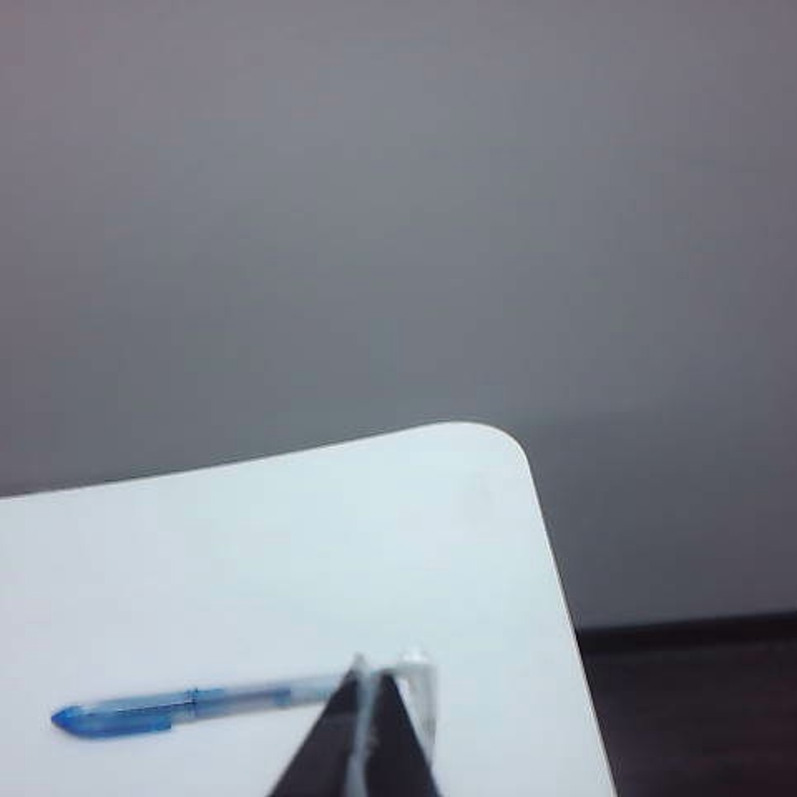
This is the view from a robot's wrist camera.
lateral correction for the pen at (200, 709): left
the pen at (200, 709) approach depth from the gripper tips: 14.8cm
